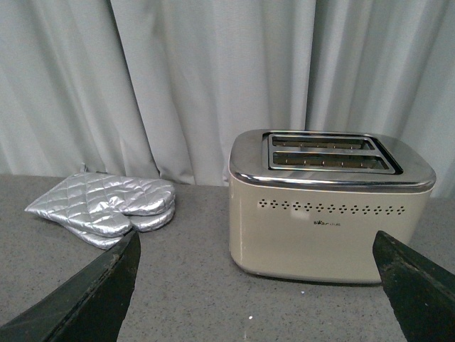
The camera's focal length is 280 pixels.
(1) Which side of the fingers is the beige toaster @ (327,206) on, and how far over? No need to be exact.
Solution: Estimate: 11 cm to the right.
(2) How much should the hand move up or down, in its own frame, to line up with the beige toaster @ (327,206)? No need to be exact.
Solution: Go 13 cm down.
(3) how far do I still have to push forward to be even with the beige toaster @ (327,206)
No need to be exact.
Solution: Something like 19 cm.
